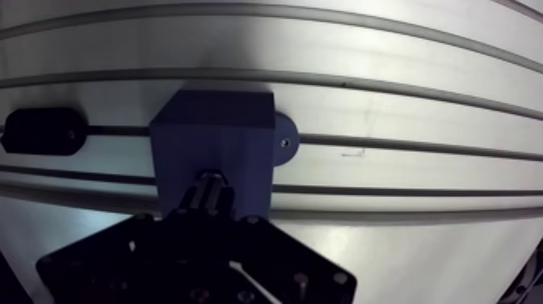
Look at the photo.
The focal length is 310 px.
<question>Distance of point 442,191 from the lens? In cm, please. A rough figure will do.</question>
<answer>28 centimetres</answer>
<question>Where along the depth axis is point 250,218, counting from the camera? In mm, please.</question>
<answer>132 millimetres</answer>
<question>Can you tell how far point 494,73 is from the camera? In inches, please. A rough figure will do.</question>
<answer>9 inches</answer>
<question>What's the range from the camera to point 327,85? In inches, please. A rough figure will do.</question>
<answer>9 inches</answer>
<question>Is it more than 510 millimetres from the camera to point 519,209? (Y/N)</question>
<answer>N</answer>
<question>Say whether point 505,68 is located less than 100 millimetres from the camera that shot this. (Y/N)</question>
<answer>N</answer>
